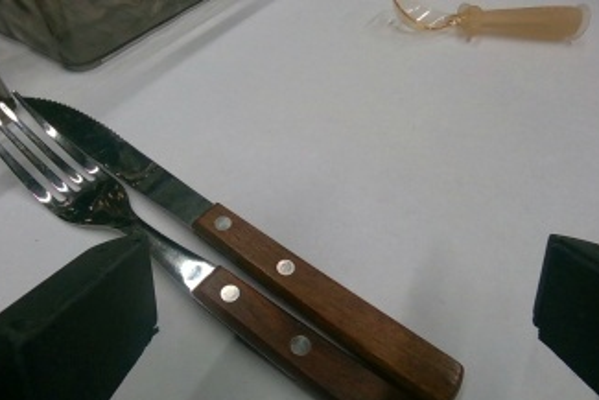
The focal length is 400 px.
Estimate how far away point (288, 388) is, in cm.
11.6
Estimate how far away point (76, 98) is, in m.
0.181
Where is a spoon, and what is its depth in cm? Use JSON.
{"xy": [553, 23], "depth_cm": 25.0}
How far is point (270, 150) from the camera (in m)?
0.173
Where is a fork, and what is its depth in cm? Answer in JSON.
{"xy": [82, 194], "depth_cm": 14.7}
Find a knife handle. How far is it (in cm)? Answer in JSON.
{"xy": [393, 349], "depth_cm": 11.6}
